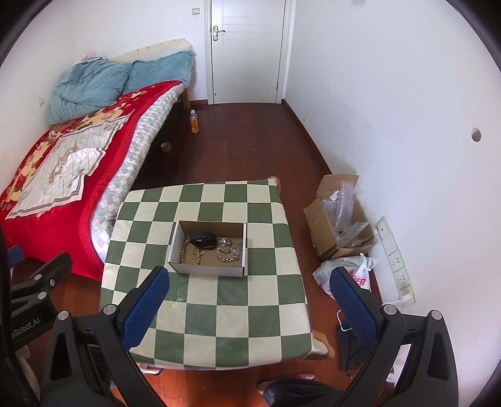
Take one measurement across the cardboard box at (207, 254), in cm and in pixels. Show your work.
Physical size ≈ 13.4 cm
Edges: (206, 275), (209, 222)
Size in the image = √((209 − 206)² + (275 − 222)²) = 53 px
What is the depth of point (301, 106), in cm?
166.6
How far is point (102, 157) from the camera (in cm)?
69.1
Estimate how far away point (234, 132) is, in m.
1.689
